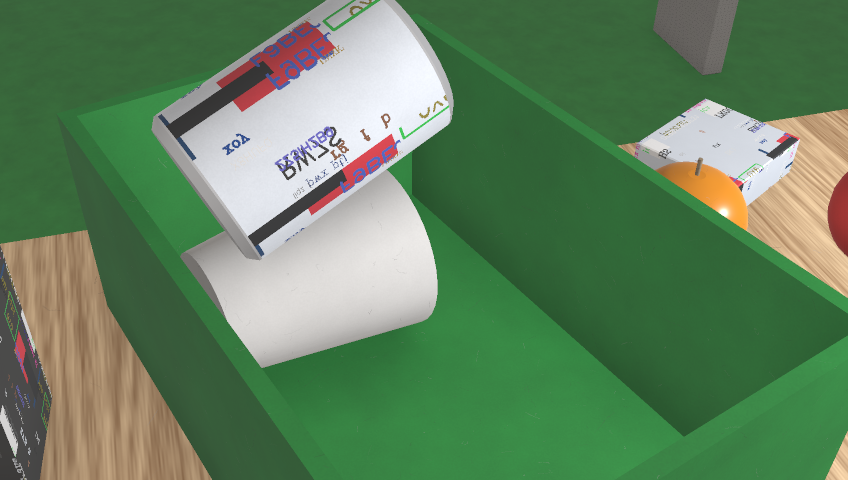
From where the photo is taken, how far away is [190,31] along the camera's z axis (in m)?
2.566

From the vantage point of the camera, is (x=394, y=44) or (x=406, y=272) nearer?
(x=394, y=44)

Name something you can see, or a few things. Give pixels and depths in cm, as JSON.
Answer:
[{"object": "cup", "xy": [326, 277], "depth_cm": 41.8}, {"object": "can", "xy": [307, 119], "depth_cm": 36.3}]

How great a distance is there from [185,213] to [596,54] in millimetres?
2151

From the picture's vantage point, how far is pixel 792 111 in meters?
2.284

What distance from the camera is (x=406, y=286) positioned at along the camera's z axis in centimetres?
43.6

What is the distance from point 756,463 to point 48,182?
6.318 feet

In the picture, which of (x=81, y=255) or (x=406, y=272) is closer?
(x=406, y=272)

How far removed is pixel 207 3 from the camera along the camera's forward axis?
270.9cm

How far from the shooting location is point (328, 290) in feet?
1.375

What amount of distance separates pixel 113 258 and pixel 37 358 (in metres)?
0.058

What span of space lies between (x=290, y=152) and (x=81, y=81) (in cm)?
216.7

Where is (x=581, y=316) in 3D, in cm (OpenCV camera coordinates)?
(8.0, 3.9, 47.1)

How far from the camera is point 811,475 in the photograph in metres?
0.363

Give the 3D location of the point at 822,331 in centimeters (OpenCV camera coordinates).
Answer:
(14.7, 3.4, 34.3)

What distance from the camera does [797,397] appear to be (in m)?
0.305

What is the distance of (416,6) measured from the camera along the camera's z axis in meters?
2.717

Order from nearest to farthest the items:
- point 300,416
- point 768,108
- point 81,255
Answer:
point 300,416 → point 81,255 → point 768,108
